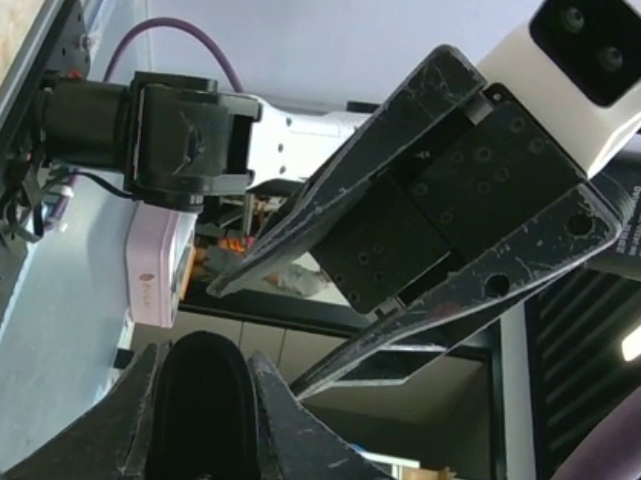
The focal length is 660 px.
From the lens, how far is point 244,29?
0.772m

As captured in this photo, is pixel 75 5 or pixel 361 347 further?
pixel 75 5

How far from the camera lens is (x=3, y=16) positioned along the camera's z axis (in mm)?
385

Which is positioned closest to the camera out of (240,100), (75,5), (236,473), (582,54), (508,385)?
(236,473)

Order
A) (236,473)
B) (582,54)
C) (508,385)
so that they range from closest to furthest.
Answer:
(236,473)
(582,54)
(508,385)

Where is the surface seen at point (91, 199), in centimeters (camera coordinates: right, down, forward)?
(-22.5, -4.0, 62.4)

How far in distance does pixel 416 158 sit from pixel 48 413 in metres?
0.473

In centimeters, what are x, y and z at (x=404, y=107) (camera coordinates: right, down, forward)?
(2.9, -4.8, 25.3)

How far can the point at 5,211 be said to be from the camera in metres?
0.400

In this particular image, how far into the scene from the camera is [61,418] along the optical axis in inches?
25.12

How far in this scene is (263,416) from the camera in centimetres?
10.5

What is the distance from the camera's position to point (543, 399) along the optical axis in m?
4.351

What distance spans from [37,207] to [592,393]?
3985mm

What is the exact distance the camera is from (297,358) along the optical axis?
4.693m

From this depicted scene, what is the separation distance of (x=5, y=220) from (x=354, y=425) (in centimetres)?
469.4

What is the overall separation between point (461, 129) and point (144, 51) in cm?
58.1

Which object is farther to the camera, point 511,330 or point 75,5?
point 511,330

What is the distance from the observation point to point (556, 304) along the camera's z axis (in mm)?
4469

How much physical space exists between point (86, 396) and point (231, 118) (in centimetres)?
44.5

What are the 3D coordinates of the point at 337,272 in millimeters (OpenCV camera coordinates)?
(6, 14, 285)

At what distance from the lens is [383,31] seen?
2.518 feet

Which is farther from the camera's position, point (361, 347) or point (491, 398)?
point (491, 398)

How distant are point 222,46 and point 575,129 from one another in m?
0.601
